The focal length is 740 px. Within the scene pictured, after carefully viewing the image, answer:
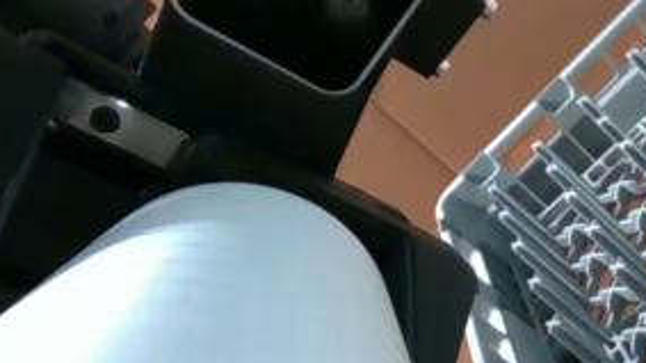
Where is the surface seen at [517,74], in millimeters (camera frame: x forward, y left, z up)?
(850, -225, 124)

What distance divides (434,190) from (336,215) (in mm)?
728

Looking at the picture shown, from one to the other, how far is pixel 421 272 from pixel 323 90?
0.047 metres

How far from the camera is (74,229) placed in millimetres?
169

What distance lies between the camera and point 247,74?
173 millimetres

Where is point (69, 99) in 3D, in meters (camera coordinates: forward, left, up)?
(0.166, 0.051, 0.016)

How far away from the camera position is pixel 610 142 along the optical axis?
2.059 feet

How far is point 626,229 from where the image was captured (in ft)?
1.811

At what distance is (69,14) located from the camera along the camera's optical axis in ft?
0.721

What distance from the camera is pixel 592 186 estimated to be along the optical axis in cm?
61.8

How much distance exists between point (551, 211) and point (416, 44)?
0.500 m

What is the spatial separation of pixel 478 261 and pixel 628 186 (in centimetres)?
14.1

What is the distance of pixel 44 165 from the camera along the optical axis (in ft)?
0.556

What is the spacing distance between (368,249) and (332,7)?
54mm

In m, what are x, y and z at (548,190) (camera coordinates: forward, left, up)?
(0.651, -0.204, -0.007)

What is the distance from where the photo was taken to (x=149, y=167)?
0.173 meters

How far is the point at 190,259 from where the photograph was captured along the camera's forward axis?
4.24 inches
